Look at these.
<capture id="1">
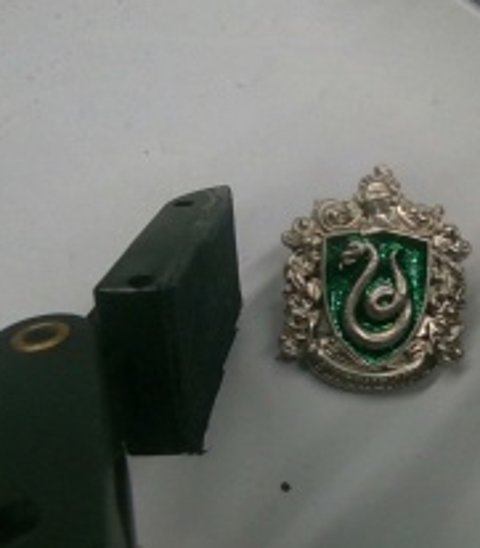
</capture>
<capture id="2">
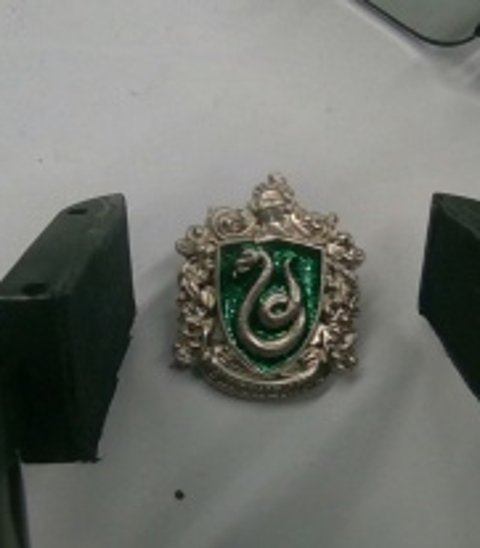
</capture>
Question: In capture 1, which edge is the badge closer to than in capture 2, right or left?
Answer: right

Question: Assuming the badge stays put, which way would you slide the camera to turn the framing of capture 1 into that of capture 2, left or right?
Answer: right

